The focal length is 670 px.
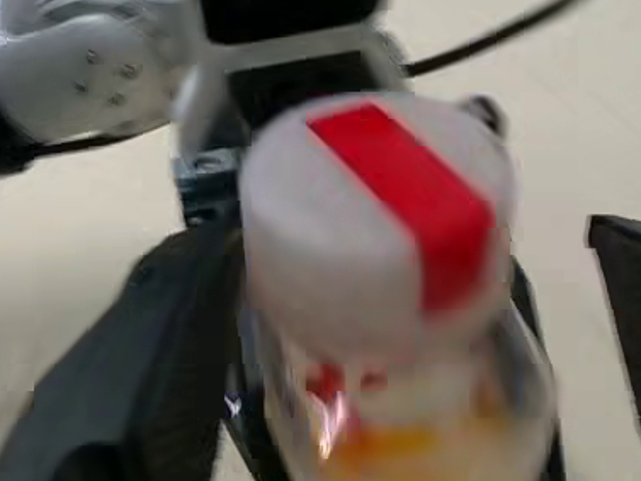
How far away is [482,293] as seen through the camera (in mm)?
97

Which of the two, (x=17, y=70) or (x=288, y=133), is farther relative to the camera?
(x=17, y=70)

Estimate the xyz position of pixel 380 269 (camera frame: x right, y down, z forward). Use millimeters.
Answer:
(8, 4, 89)

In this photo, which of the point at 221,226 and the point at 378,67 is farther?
the point at 378,67

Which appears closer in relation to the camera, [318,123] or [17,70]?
[318,123]

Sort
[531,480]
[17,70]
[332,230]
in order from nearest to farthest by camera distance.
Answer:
[332,230]
[531,480]
[17,70]

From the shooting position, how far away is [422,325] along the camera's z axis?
0.312ft

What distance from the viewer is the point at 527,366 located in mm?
120

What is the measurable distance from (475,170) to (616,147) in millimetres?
355

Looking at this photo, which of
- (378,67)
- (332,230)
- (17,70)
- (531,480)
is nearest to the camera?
(332,230)

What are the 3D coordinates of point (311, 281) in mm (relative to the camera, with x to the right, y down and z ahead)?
(-1, 5, 91)

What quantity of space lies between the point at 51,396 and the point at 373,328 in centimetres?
4.3

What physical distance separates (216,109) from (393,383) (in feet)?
0.301

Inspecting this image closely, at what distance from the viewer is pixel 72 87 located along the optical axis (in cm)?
23.5

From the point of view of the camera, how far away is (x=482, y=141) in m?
0.102

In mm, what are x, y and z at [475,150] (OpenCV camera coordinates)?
(24, -14, 100)

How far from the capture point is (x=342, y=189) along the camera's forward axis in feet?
0.310

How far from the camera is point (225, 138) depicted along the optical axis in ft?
0.560

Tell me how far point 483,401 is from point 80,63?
0.604ft

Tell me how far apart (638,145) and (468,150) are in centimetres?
35.9

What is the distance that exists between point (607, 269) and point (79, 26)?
0.631 ft

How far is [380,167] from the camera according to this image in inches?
3.82

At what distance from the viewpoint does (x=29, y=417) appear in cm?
6.6
